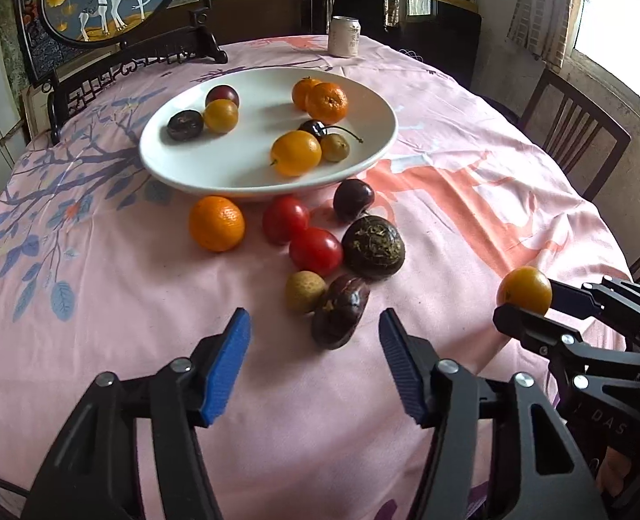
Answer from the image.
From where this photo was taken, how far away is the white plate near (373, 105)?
26.1 cm.

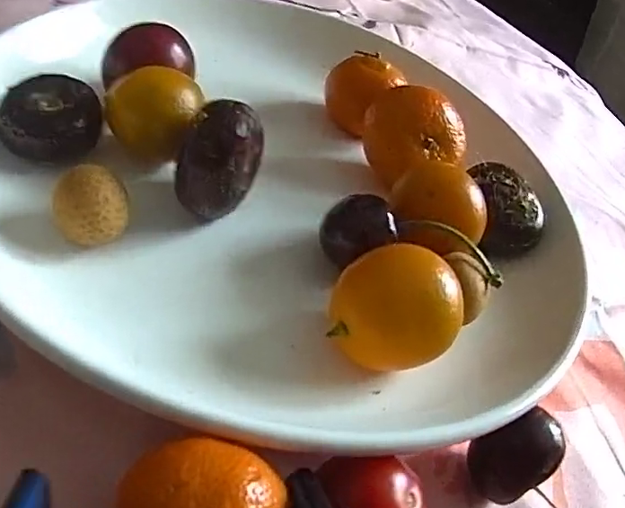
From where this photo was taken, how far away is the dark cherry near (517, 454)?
14.1 cm.

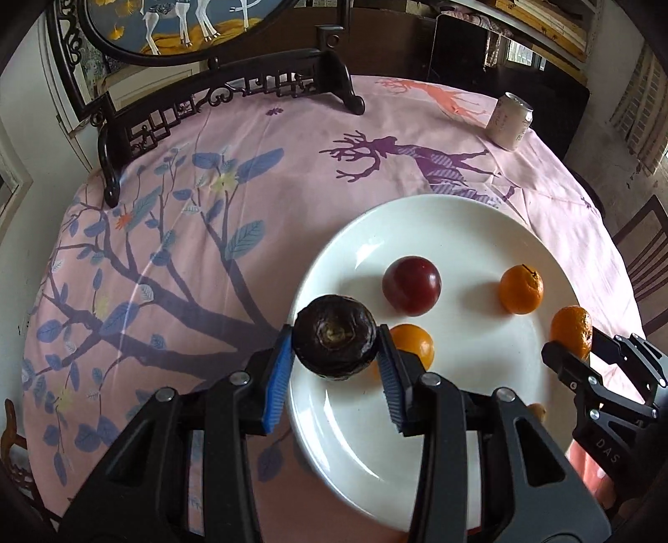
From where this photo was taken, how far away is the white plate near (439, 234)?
20.1 cm.

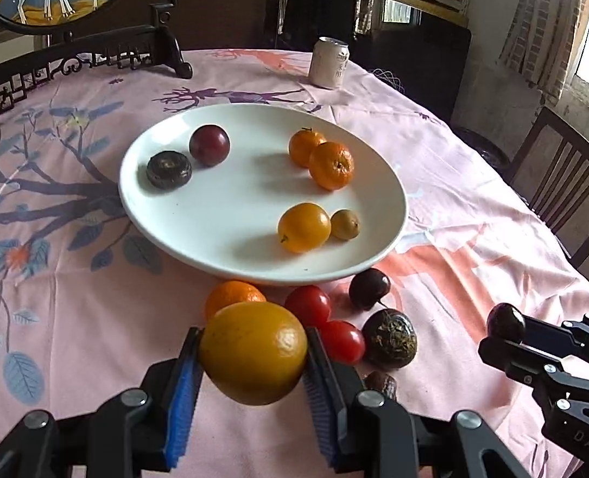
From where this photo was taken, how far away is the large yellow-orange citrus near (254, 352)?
9.5 cm.

